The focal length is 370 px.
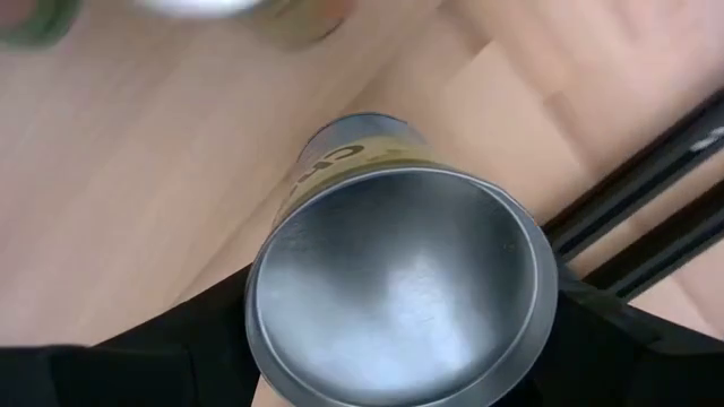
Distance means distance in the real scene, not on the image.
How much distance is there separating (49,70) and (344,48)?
0.141m

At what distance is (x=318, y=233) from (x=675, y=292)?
0.955ft

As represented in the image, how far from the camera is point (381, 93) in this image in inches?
8.59

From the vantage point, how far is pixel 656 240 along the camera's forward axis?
23.4 centimetres

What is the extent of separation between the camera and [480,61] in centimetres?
21.3

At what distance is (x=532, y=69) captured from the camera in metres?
0.213

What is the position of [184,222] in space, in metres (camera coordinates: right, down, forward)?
(-0.093, 0.009, 0.193)

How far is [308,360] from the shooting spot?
80 millimetres

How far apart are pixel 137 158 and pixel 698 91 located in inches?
12.63

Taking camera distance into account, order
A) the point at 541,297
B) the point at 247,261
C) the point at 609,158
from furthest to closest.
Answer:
1. the point at 609,158
2. the point at 247,261
3. the point at 541,297

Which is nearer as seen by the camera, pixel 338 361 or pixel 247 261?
pixel 338 361

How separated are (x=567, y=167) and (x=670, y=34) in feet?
0.298

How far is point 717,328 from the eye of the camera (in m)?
0.262

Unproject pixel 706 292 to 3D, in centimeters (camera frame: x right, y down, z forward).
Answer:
(24.2, 6.0, 25.2)

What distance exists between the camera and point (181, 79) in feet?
0.566

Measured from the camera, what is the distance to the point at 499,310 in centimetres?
8.1

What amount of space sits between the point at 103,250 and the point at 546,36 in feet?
0.905

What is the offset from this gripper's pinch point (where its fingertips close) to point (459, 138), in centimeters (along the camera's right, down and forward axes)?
(5.1, -6.0, 11.7)

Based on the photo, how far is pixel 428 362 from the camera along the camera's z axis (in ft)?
0.275

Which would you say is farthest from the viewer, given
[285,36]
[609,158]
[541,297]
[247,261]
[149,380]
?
[609,158]

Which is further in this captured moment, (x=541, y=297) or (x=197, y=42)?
(x=197, y=42)

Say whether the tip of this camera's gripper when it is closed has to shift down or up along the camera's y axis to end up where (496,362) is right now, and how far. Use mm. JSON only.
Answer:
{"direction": "down", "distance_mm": 17}

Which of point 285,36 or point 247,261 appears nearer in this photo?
point 285,36

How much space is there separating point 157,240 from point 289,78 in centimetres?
11.2

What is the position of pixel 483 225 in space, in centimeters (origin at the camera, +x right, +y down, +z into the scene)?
(2.6, 0.4, 7.7)

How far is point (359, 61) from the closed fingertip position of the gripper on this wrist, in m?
0.105

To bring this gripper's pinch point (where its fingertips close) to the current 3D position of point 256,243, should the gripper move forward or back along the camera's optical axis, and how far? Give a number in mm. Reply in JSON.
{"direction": "forward", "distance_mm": 90}
